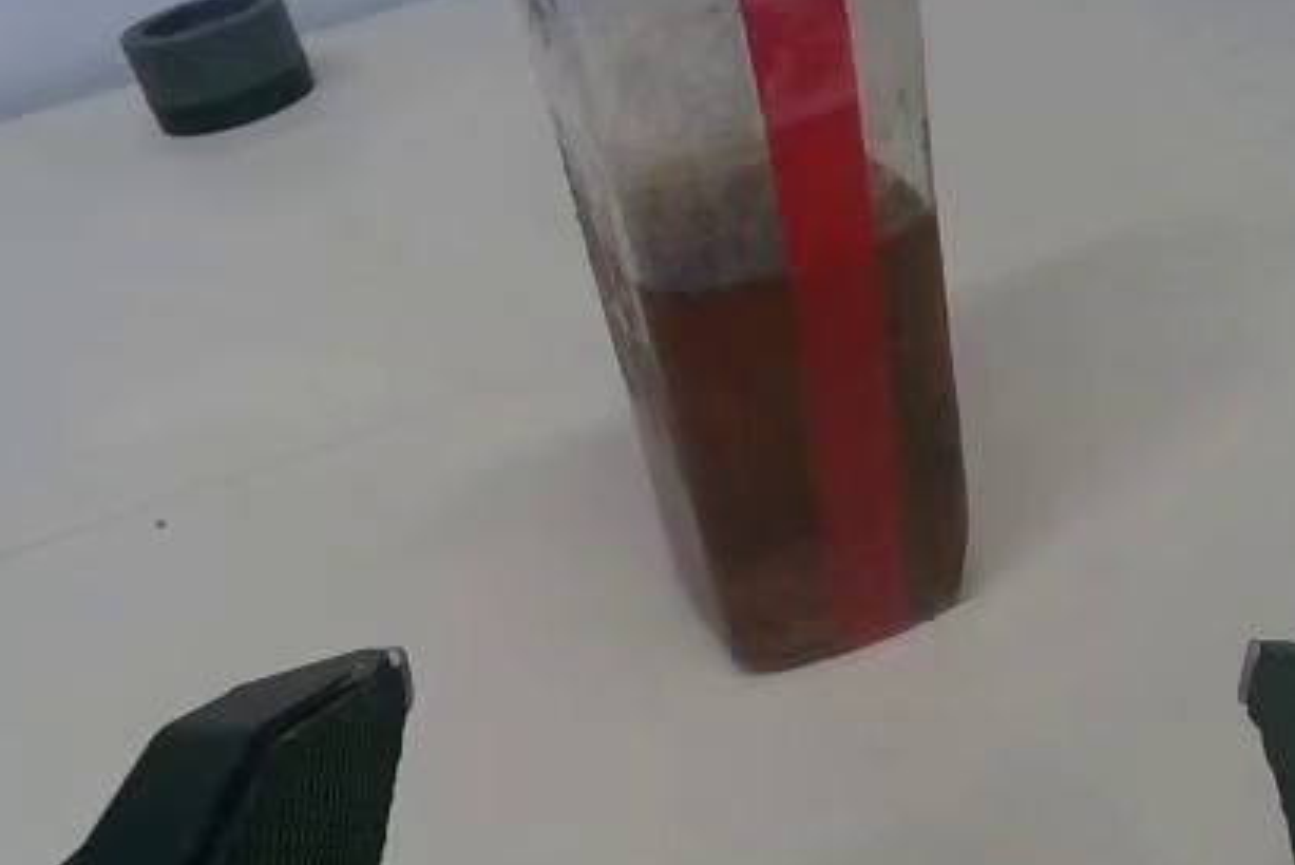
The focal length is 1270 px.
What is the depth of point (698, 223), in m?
0.17
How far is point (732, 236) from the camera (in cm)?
16.7
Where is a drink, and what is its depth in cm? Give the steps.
Pixel: (767, 445)
Edge pixels: (587, 251), (931, 164)
Span in pixels = sqrt((931 - 587)**2 + (251 - 164)**2) = 355 px
Physical span ~ 4.9 cm
Distance = focal length * physical span / span in pixels = 1270 * 4.9 / 355 = 17.5 cm
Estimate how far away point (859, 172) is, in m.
0.17
